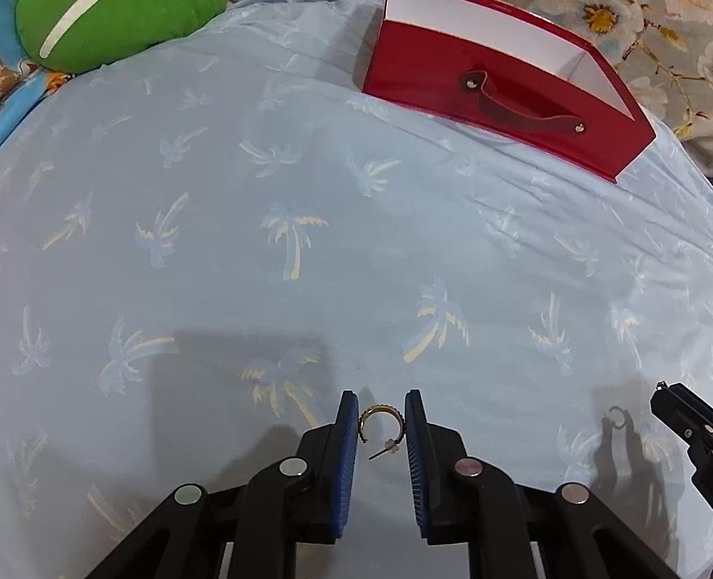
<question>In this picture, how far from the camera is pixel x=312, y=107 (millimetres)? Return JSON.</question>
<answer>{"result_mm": 284}</answer>
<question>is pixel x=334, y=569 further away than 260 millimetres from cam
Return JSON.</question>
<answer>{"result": false}</answer>
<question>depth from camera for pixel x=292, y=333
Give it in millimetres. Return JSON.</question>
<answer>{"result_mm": 180}</answer>
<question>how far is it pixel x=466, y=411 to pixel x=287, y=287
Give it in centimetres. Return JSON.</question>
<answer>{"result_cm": 11.9}</answer>
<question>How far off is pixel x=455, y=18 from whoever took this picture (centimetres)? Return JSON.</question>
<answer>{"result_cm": 39.2}</answer>
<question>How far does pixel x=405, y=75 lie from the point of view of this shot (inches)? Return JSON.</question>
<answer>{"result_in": 11.4}</answer>
